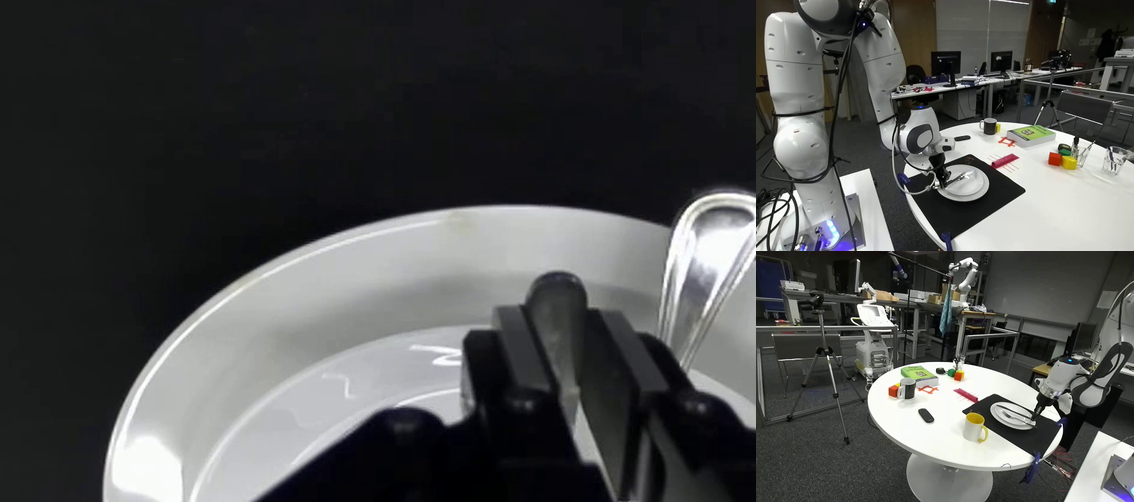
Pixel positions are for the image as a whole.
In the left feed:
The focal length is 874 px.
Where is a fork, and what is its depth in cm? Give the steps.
Location: (717, 246)
Endpoints: (668, 251), (733, 289)
Apparent span = √((733 − 668)² + (289 − 251)²) = 75 px
Physical span ≈ 1.7 cm
Depth = focal length × physical span / apparent span = 874 × 1.7 / 75 = 19.8 cm
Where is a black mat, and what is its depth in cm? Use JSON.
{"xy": [246, 49], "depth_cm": 21.3}
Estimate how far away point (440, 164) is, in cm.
22.0
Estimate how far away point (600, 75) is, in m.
0.205
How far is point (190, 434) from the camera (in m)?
0.250
